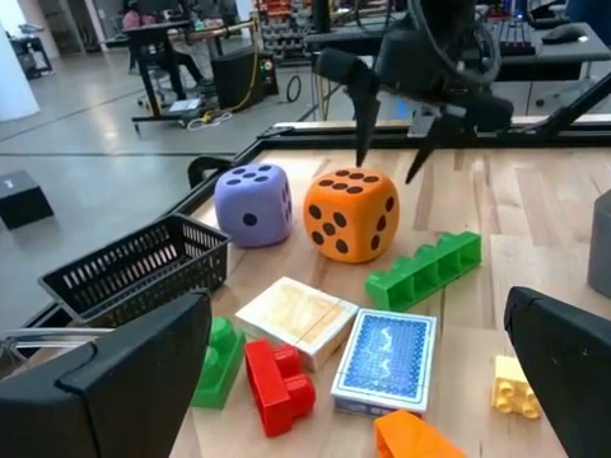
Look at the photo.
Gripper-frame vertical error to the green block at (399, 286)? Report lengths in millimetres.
The up/down offset of the green block at (399, 286) from the tool axis, in gripper coordinates, is 115 mm down.
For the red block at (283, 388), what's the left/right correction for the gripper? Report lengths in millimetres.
Estimate: 39 mm to the left.
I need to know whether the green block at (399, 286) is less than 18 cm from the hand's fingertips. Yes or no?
no
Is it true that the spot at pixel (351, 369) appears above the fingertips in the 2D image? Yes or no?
No.
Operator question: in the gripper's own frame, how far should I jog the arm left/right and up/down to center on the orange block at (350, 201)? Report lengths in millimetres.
It's 14 mm to the right and 55 mm down in the gripper's frame.
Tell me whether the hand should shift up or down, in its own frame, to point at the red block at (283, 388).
For pointing at the red block at (283, 388), the required vertical shift in the end effector's frame is down.
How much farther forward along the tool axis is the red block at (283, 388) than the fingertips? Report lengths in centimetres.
Approximately 12.9 cm.
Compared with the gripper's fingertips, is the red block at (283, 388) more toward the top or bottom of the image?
The red block at (283, 388) is closer to the bottom edge than the gripper's fingertips.
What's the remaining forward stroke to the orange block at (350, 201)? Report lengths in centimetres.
Estimated 29.8 cm.
